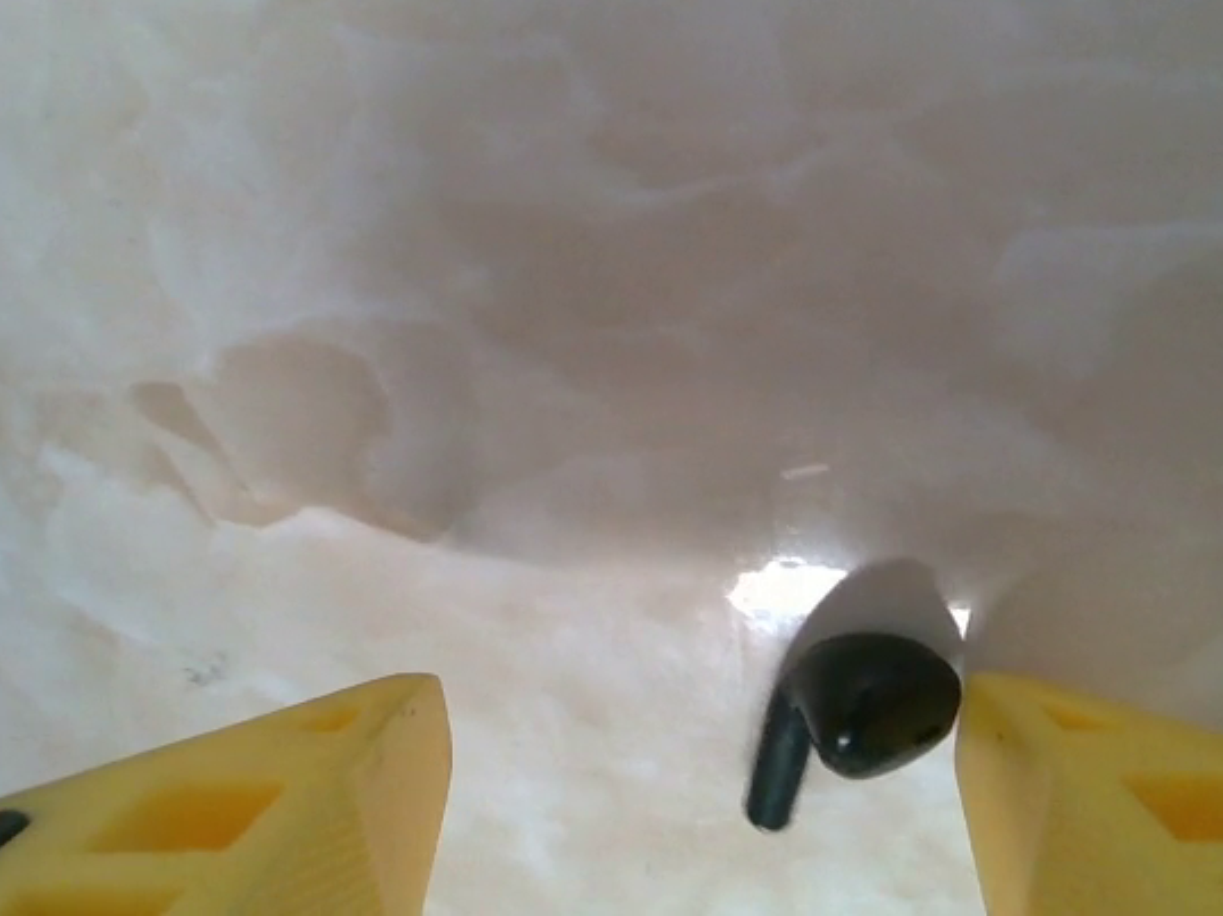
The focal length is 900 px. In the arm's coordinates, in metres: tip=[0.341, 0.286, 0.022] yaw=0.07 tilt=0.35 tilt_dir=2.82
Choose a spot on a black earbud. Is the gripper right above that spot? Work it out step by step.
Black earbud: at (871, 698)
Going straight down, the gripper lands at: (735, 653)
Gap right in the picture ≈ 0.016 m
Gap up in the picture ≈ 0.003 m
Picture right, in the arm's axes = (cos(yaw), sin(yaw)) = (cos(0.07), sin(0.07)) = (0.998, 0.070)
Picture up, in the arm's axes = (-sin(yaw), cos(yaw)) = (-0.070, 0.998)
Move = gap right × picture right + gap up × picture up = 0.016 × (0.998, 0.070) + 0.003 × (-0.070, 0.998) = (0.016, 0.004) m
Goal = tip + move = (0.341, 0.286) + (0.016, 0.004) = (0.357, 0.290) m
Distance to move = √(0.016² + 0.004²) = 0.016 m
Lined up (within 0.02 m)? 0.016 < 0.02, so yes
